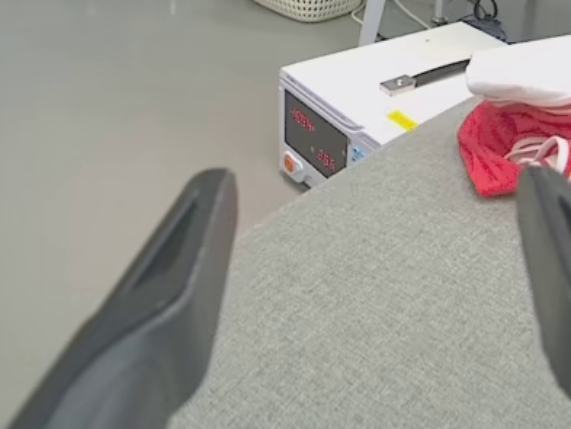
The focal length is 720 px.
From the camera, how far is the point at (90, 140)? 45.5 inches
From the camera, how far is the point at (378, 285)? 12.8 inches
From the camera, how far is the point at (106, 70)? 53.1 inches
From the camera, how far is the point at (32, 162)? 43.5 inches
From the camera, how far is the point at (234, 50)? 55.4 inches
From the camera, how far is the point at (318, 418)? 11.0 inches
